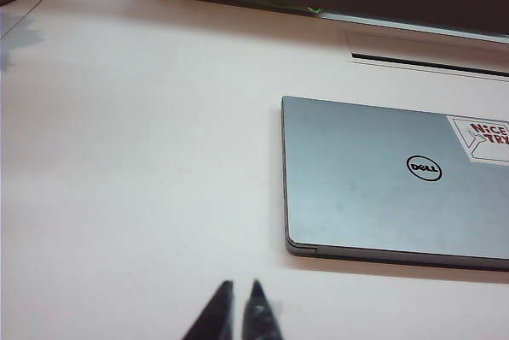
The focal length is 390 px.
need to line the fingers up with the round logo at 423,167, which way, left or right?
Right.
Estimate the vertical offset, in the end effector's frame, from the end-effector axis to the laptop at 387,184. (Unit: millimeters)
166 millimetres down.
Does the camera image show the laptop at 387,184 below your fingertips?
No.
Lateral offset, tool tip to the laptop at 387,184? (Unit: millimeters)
123 millimetres to the right.
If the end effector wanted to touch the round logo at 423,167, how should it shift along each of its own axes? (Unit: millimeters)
172 millimetres to the right, then 166 millimetres down, then 316 millimetres forward.
